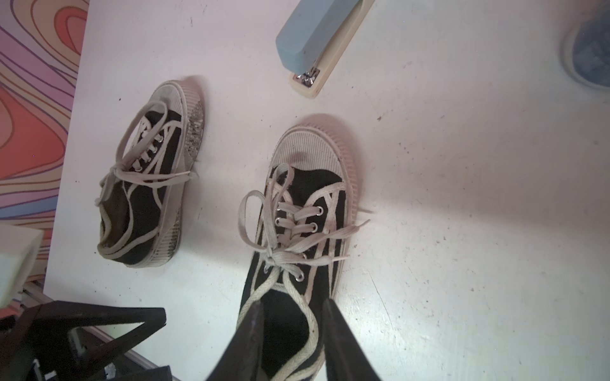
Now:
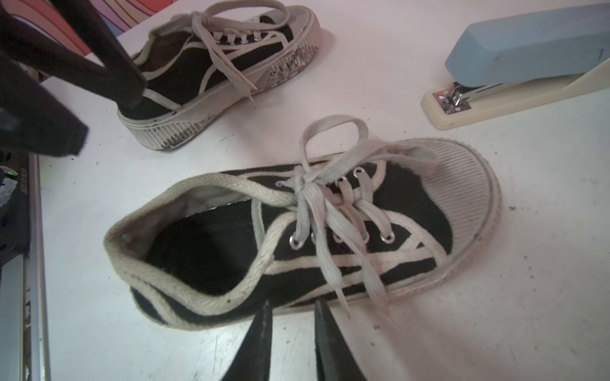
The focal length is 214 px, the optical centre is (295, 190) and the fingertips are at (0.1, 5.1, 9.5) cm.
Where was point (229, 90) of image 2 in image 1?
[174, 188]
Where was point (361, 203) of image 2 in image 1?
[296, 216]
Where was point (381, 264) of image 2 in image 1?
[331, 222]
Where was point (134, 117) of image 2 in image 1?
[139, 259]
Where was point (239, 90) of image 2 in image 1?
[180, 182]
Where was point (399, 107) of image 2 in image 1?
[281, 100]
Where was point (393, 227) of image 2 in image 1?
[316, 205]
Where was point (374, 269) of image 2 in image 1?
[331, 231]
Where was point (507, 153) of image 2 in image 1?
[359, 81]
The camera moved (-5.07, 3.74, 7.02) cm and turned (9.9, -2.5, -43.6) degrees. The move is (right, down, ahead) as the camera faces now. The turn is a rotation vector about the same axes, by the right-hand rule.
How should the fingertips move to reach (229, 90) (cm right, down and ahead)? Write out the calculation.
In image 1: (174, 188)
Lens distortion: small, but non-square pixels can throw off triangulation
Estimated depth ≈ 23.5 cm
Right of the camera ≈ -7.3 cm
Down from the camera ≈ -10.3 cm
Offset = (right, down, depth) - fingertips = (-7.3, -10.3, 23.5) - (0.1, 5.1, 9.5) = (-7.4, -15.4, 14.0) cm
Would the fingertips close on that exact spot? no
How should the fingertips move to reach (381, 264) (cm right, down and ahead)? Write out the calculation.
In image 1: (331, 222)
Lens distortion: small
Without the rotation = (331, 222) rotated by (-9.9, 2.5, 43.6) degrees = (294, 279)
Disparity in x = 294 - 381 = -87 px
Pixels from centre = 294 - 295 = -1 px
Depth = (focal length · move right - pixels from centre · move ahead) / disparity = (214 · (-5.07) - (-1) · 7.02) / (-87) = (-1084.98 - (-7.02)) / (-87) = -1077.96 / (-87) = 12.4 cm
Right of the camera ≈ 5.0 cm
Down from the camera ≈ 4.0 cm
Offset = (right, down, depth) - fingertips = (5.0, 4.0, 12.4) - (0.1, 5.1, 9.5) = (4.9, -1.1, 2.9) cm
Would the fingertips close on that exact spot? no
